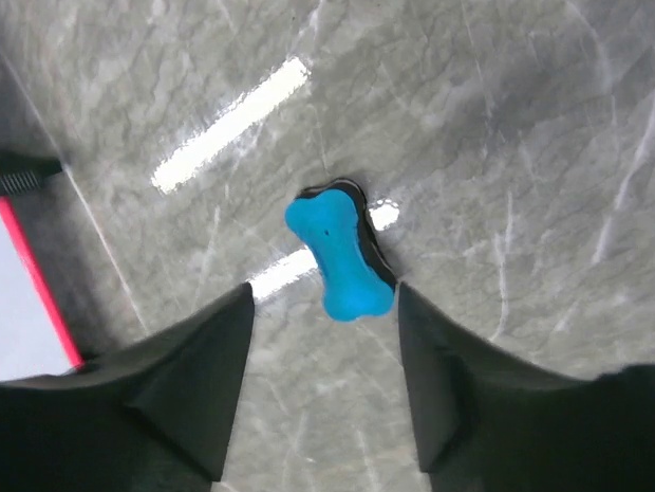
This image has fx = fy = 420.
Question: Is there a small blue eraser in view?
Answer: yes

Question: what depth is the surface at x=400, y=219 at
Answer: around 8.3 in

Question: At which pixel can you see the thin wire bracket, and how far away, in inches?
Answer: no thin wire bracket visible

